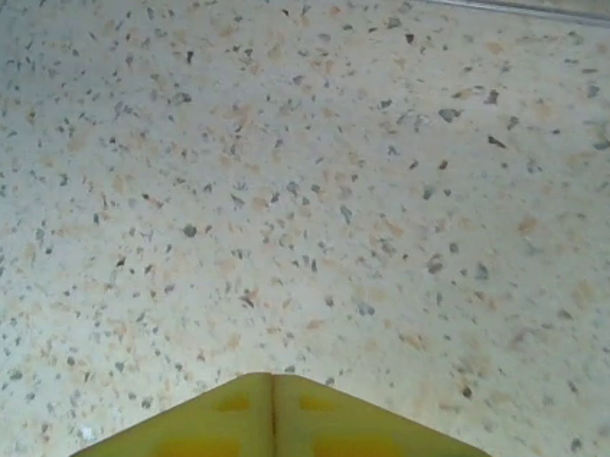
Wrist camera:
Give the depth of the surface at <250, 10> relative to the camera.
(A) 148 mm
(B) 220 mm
A
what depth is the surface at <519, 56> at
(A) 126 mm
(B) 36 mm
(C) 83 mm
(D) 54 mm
A
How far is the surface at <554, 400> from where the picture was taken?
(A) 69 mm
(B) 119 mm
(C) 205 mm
B
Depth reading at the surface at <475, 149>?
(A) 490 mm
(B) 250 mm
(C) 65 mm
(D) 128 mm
D
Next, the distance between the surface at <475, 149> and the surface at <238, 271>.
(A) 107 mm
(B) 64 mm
B
